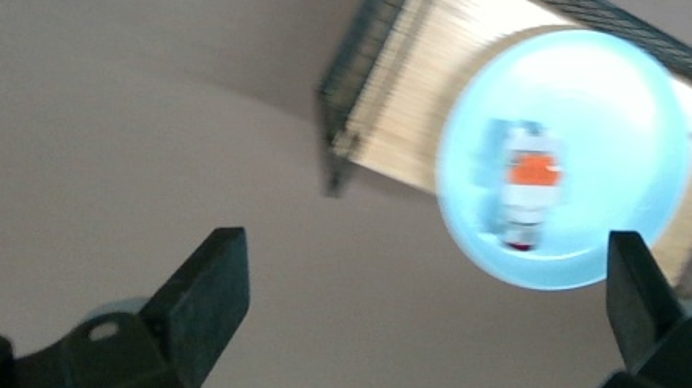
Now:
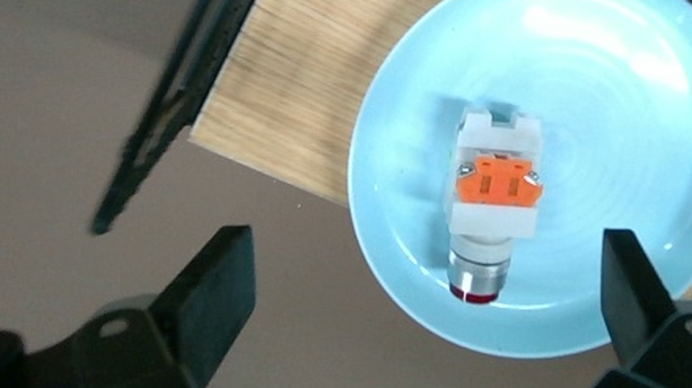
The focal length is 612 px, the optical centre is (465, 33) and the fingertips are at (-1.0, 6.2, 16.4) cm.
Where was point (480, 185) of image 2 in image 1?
[520, 173]
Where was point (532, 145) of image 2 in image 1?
[552, 147]
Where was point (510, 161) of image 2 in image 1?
[539, 157]
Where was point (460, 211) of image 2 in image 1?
[508, 190]
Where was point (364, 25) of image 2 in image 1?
[445, 75]
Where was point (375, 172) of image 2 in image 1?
[454, 169]
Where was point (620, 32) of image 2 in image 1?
[606, 74]
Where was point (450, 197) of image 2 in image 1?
[501, 182]
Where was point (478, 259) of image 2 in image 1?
[521, 221]
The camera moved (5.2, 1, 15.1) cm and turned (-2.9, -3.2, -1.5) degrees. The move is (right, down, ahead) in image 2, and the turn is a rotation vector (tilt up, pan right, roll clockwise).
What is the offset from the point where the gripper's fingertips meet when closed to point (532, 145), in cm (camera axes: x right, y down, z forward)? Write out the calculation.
In image 1: (552, 147)
Lens distortion: small
Corrected for the turn = (552, 147) rotated by (2.9, 3.2, 1.5) degrees = (584, 119)
Parallax in x = 584 - 532 = 52 px
Pixels from centre = 584 - 465 = 119 px
Depth = (focal length · move right - pixels from centre · move ahead) / parallax = (612 · 5.2 - 119 · 15.1) / 52 = (3182.4 - 1796.9) / 52 = 1385.5 / 52 = 26.6 cm
Right of the camera = (x - centre x) · depth / focal length = (532 - 465) · 26.6 / 612 = 2.9 cm
Down from the camera = (y - centre y) · depth / focal length = (145 - 33) · 26.6 / 612 = 4.9 cm
Offset = (right, down, depth) - fingertips = (2.9, 4.9, 26.6) - (-1.0, 6.2, 16.4) = (3.9, -1.3, 10.2) cm
Between the fingers? no
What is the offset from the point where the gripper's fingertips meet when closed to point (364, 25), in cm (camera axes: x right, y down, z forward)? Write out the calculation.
In image 1: (445, 75)
Lens distortion: small
Corrected for the turn = (445, 75) rotated by (2.9, 3.2, 1.5) degrees = (479, 44)
Parallax in x = 479 - 364 = 115 px
Pixels from centre = 479 - 465 = 14 px
Depth = (focal length · move right - pixels from centre · move ahead) / parallax = (612 · 5.2 - 14 · 15.1) / 115 = (3182.4 - 211.4) / 115 = 2971 / 115 = 25.8 cm
Right of the camera = (x - centre x) · depth / focal length = (364 - 465) · 25.8 / 612 = -4.3 cm
Down from the camera = (y - centre y) · depth / focal length = (25 - 33) · 25.8 / 612 = -0.3 cm
Offset = (right, down, depth) - fingertips = (-4.3, -0.3, 25.8) - (-1.0, 6.2, 16.4) = (-3.3, -6.5, 9.4) cm
Between the fingers? no
